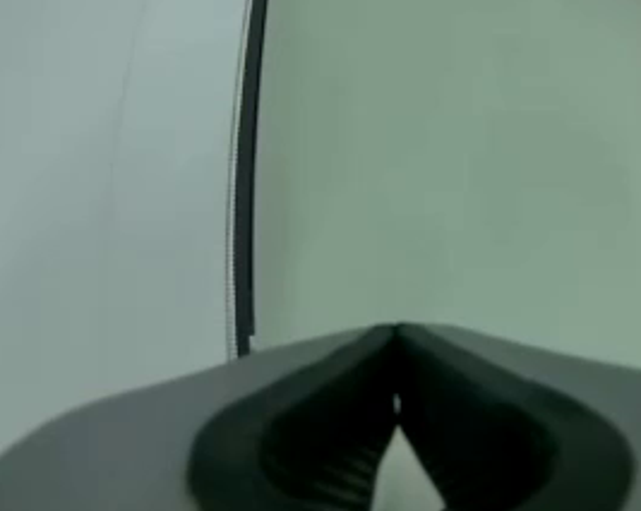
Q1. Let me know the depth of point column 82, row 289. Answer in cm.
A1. It's 30.8 centimeters away.

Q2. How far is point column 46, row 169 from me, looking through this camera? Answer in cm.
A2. 29.4 centimeters or so.

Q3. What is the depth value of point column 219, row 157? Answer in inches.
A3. Its depth is about 13.0 inches.

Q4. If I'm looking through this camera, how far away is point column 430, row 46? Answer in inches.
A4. About 20.7 inches from the camera.

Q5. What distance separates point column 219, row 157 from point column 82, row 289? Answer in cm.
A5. That's roughly 17.1 centimeters.

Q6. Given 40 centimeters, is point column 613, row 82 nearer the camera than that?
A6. nope

